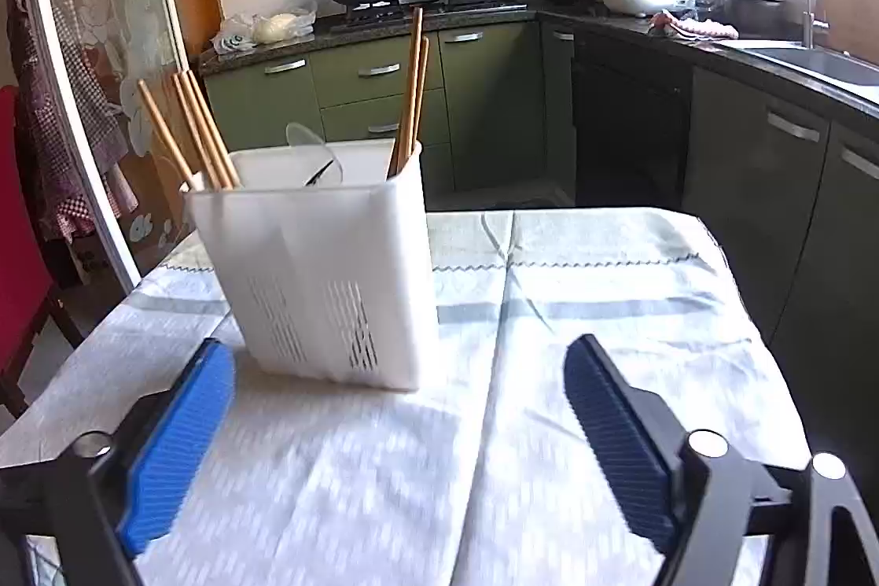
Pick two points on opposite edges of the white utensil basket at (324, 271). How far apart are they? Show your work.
Real span ≈ 15.8 cm
Edges: (300, 147), (322, 378)
Span in the image = √((322 - 300)² + (378 - 147)²) = 232 px
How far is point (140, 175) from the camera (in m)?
1.111
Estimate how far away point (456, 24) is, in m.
1.620
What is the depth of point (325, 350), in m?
0.310
